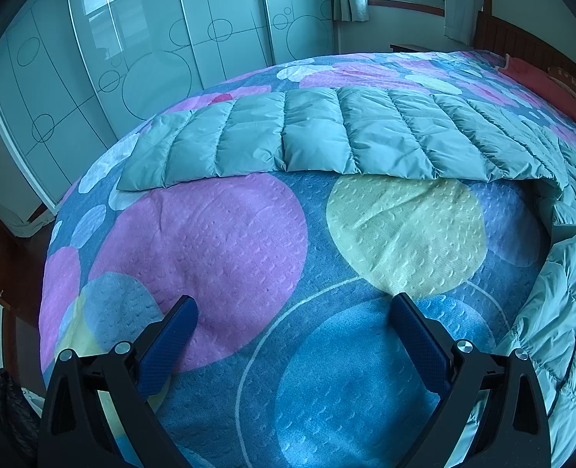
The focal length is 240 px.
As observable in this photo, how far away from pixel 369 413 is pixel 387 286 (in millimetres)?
60

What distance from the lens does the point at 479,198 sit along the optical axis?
0.125m

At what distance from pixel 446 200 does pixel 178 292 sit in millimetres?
170

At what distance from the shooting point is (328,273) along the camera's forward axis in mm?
111

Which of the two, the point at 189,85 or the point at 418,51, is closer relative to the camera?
the point at 418,51

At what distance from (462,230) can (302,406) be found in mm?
128

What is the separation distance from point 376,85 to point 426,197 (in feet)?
0.656

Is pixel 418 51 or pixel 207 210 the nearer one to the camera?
pixel 207 210

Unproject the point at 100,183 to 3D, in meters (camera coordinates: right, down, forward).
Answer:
(-0.212, -0.056, 0.200)

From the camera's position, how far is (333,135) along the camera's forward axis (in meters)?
0.156

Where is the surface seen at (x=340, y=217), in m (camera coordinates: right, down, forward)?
(0.029, -0.009, 0.130)

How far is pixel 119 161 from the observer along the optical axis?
21.9 centimetres

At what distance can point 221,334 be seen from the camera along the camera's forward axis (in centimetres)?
9.9

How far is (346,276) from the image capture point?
0.110 metres

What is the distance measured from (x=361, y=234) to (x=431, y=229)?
1.72 inches

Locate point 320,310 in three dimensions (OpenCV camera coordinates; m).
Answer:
(0.015, 0.034, 0.102)

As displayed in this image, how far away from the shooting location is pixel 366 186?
5.56 inches

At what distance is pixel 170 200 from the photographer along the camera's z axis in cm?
15.8

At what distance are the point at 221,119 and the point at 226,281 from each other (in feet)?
0.510

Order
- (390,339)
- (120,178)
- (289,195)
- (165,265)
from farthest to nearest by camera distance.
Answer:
(120,178) → (289,195) → (165,265) → (390,339)

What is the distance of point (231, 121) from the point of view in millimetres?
192

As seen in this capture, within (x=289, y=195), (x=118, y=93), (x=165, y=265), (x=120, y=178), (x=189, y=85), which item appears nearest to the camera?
(x=165, y=265)

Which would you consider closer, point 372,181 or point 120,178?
point 372,181
